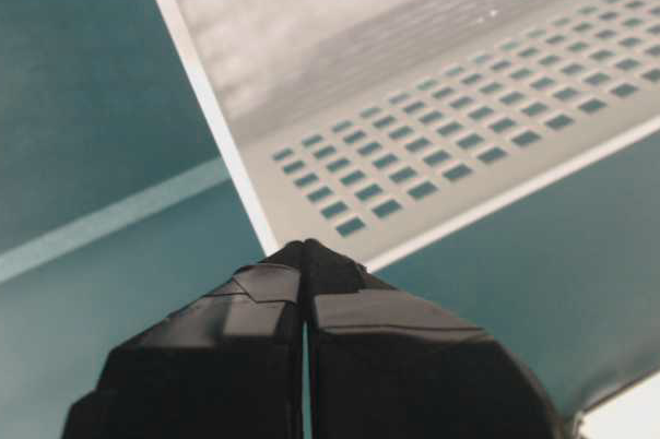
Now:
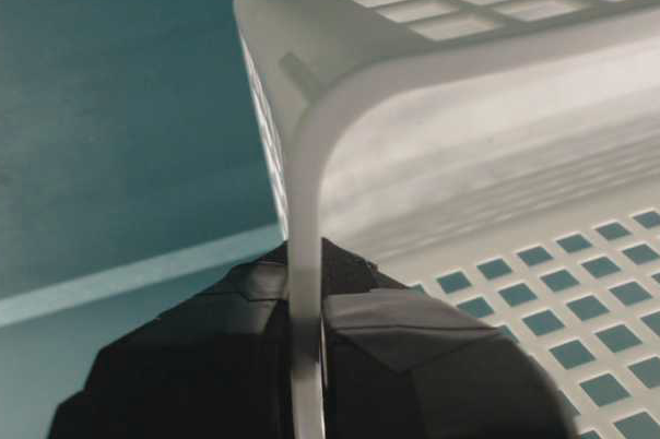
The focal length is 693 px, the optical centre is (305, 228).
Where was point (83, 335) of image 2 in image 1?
[26, 324]
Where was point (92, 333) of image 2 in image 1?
[34, 320]
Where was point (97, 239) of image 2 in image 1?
[18, 225]
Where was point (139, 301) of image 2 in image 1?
[71, 279]
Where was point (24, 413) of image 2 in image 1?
out of view
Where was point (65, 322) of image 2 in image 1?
[5, 314]
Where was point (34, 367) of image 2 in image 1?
out of view
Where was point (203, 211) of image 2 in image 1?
[111, 178]
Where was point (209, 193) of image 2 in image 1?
[112, 160]
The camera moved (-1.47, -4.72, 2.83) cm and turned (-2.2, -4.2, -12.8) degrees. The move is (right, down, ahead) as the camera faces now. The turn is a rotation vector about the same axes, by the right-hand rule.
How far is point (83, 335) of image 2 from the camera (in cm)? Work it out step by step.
In image 1: (26, 324)
Lens distortion: small
Corrected for the turn = (26, 324) rotated by (2.2, 4.2, 12.8) degrees = (73, 238)
Parallax in y = 238 - 335 = -97 px
Pixels from centre = 238 - 228 = 10 px
Depth = (focal length * move down - pixels from centre * move ahead) / parallax = (693 * (-4.72) - 10 * 2.83) / (-97) = (-3270.96 - 28.3) / (-97) = -3299.26 / (-97) = 34.0 cm
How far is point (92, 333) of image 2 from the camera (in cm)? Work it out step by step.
In image 1: (34, 320)
Lens distortion: small
Corrected for the turn = (34, 320) rotated by (2.2, 4.2, 12.8) degrees = (81, 236)
Parallax in y = 236 - 333 = -97 px
Pixels from centre = 236 - 228 = 8 px
Depth = (focal length * move down - pixels from centre * move ahead) / parallax = (693 * (-4.72) - 8 * 2.83) / (-97) = (-3270.96 - 22.64) / (-97) = -3293.6 / (-97) = 34.0 cm
